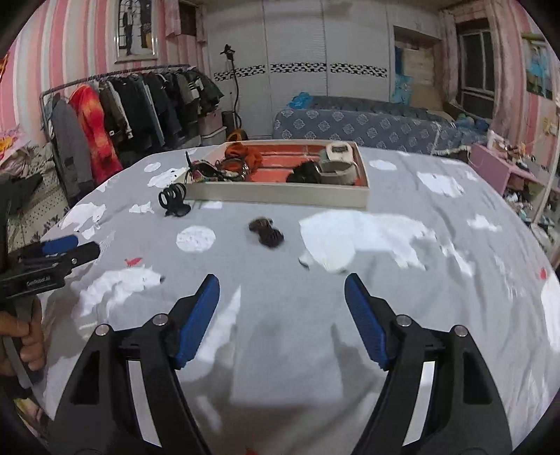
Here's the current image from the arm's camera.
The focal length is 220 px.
Query: Could you estimate how far the spot at pixel [172, 104] is from the camera? Roughly is fine. Reply in plain English.
Result: Around 165 centimeters.
Query: Give me the depth of the spot at pixel [279, 83]. Roughly is fine. Reply in plain English.
Result: It's 293 centimeters away.
Query: Guess how far the spot at pixel [345, 275] is from the lens. Roughly is fine. Reply in plain English.
Result: Approximately 20 centimeters.
Query: What is the distance between the camera and the spot at pixel [335, 91]? Roughly is fine. Reply in plain English.
Result: 285 centimeters.
Query: I want to know how far the spot at pixel [164, 231] is from the camera. Roughly is fine. Reply in plain English.
Result: The depth is 29 centimeters.
